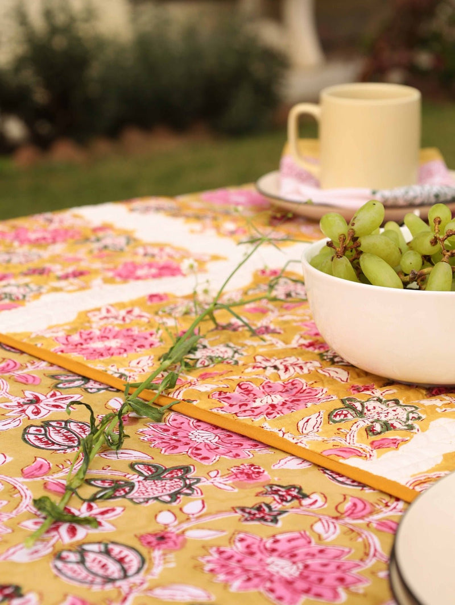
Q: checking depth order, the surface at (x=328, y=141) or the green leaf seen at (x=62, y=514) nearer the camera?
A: green leaf seen at (x=62, y=514)
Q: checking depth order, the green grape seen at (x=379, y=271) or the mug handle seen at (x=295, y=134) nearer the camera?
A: green grape
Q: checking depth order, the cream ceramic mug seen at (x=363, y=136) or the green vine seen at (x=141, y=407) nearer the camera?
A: green vine
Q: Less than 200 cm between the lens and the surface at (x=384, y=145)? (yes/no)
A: yes
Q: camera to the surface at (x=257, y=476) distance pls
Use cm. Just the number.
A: 56.5
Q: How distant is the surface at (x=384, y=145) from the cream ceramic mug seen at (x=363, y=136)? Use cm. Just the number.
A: 2.0
